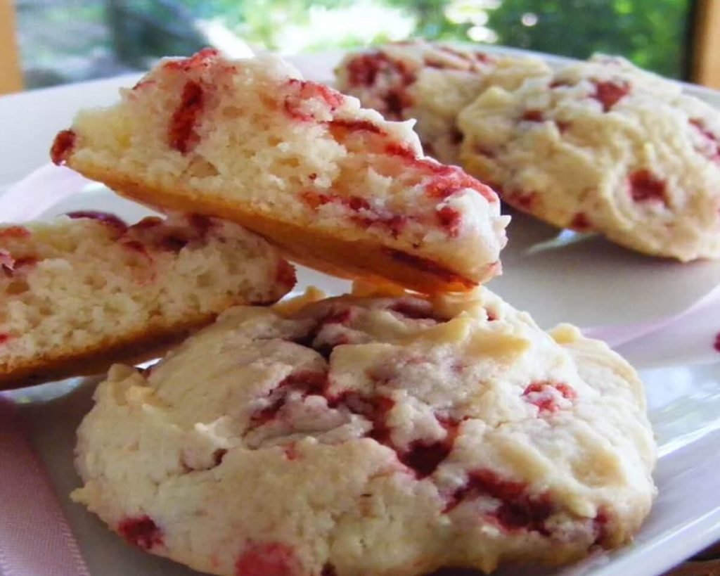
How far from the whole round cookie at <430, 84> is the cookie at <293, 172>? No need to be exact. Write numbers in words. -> eleven centimetres
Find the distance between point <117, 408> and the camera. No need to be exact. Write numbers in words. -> seventeen centimetres
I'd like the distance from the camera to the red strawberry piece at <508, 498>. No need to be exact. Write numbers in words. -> fifteen centimetres
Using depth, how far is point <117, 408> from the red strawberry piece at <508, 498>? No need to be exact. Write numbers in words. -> five centimetres
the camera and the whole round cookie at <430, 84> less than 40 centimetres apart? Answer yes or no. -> yes
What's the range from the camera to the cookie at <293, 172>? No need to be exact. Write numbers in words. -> seventeen centimetres
